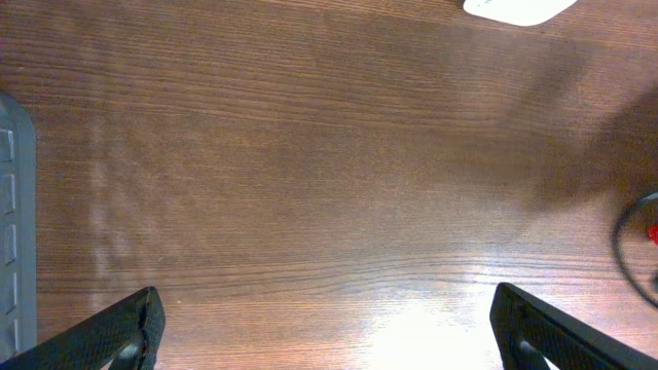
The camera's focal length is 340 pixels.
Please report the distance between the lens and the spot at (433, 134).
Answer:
34.1 centimetres
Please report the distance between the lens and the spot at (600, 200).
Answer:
38.9 centimetres
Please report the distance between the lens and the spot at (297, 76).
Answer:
31.0 centimetres
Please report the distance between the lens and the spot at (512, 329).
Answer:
8.2 centimetres
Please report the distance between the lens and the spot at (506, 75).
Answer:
34.8 centimetres
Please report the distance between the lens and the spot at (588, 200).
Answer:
38.6 centimetres
